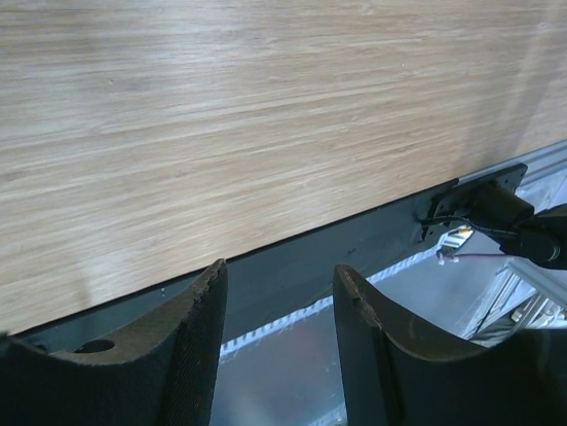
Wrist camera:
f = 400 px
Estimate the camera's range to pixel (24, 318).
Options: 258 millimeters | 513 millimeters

258 millimeters

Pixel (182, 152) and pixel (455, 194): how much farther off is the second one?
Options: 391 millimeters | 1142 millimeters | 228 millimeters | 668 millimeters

228 millimeters

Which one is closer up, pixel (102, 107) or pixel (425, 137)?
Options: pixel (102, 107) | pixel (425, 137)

pixel (102, 107)

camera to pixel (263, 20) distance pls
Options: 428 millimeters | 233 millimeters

233 millimeters

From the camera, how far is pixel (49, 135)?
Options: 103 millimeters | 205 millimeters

205 millimeters

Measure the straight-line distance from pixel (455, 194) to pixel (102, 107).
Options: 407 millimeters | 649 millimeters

407 millimeters

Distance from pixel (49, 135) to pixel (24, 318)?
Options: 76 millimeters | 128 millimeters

128 millimeters

